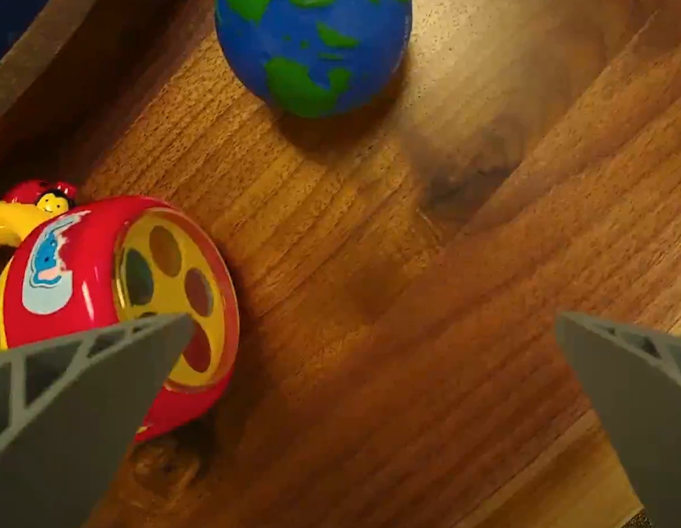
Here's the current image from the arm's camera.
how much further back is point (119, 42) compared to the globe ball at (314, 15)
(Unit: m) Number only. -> 0.054
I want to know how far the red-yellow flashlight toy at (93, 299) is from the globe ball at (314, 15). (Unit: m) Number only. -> 0.097
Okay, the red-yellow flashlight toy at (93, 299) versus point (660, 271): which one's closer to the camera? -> red-yellow flashlight toy at (93, 299)
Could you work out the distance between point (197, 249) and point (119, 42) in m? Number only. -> 0.084
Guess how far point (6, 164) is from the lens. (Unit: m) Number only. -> 0.231
